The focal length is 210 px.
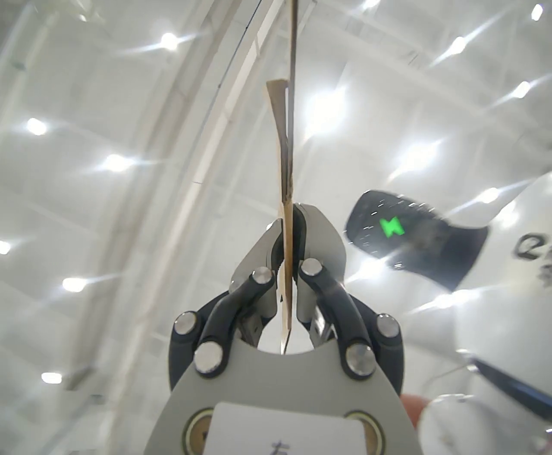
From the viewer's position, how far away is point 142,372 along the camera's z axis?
13.885 ft

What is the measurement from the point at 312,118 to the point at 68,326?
607.5cm

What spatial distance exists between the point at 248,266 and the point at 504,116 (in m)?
5.550

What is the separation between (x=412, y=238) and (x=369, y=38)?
465.6cm

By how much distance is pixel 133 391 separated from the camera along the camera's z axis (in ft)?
13.994

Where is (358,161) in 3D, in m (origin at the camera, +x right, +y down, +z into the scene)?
(1.449, -1.084, 3.976)

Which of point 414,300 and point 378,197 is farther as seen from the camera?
point 414,300

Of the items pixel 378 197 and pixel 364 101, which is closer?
pixel 378 197

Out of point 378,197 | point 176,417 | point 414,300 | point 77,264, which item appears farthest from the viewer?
point 414,300

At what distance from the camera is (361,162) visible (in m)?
3.975

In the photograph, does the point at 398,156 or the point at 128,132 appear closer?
the point at 128,132

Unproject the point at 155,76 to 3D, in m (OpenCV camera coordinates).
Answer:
(-1.970, -2.154, 2.969)

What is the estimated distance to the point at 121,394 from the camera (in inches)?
156.06

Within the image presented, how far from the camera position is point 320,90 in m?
3.770

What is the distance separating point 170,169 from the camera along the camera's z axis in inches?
140.54

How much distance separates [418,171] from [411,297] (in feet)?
8.391

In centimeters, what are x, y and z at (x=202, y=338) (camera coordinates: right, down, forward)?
(-2.6, 3.8, 6.3)

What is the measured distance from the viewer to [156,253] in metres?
3.869

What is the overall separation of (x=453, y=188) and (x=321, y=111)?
2.867 metres

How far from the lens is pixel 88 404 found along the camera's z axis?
12.695ft

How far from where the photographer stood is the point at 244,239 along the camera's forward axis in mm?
4317

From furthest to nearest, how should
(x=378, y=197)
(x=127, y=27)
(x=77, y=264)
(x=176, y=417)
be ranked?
1. (x=77, y=264)
2. (x=127, y=27)
3. (x=378, y=197)
4. (x=176, y=417)

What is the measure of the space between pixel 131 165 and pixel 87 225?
129.7 cm
